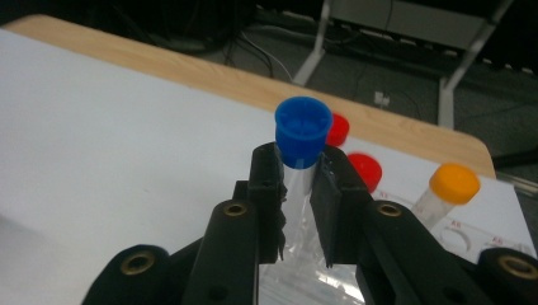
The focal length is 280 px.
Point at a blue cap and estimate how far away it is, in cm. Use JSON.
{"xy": [303, 130], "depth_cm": 6.6}
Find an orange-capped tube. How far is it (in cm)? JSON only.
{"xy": [452, 184], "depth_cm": 14.0}
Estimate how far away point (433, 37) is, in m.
1.391
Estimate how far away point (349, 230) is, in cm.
7.7
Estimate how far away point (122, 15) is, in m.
1.347
